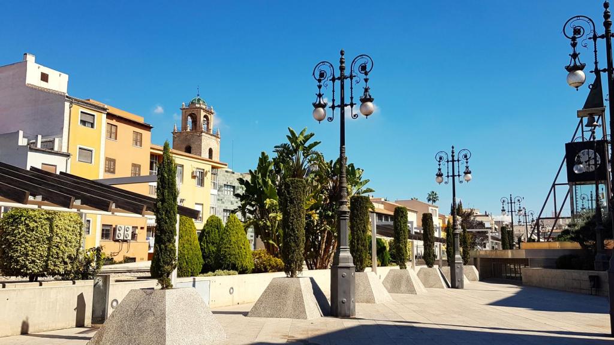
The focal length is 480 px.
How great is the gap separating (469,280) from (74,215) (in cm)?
3098

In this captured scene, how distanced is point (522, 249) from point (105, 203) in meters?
28.9

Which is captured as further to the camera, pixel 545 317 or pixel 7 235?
pixel 545 317

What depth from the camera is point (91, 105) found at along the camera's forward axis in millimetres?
32406

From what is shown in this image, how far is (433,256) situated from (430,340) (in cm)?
1737

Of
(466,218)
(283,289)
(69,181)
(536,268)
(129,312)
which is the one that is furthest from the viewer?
(466,218)

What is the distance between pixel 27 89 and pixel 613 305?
1369 inches

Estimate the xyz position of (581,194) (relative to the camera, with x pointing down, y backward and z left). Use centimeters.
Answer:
(208, -4447, -2536)

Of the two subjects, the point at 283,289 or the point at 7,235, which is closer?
the point at 7,235

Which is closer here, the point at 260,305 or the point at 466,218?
the point at 260,305

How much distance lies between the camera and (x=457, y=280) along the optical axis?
25281mm

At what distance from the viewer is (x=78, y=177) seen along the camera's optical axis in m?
17.6

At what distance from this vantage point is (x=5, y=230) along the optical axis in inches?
381

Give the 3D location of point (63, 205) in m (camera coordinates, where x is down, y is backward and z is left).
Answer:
(0.73, -10.77, 5.46)

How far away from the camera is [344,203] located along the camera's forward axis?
12469mm

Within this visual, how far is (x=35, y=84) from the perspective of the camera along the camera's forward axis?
33.2 meters

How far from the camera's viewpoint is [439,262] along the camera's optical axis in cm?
3500

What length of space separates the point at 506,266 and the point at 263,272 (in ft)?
107

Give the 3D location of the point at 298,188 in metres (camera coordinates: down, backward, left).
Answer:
(0.42, -12.65, 0.21)

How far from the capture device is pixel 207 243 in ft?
51.5

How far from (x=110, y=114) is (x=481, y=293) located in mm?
27435

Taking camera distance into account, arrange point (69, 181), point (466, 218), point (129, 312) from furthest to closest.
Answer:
point (466, 218) > point (69, 181) > point (129, 312)

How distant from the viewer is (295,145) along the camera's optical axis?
2256cm
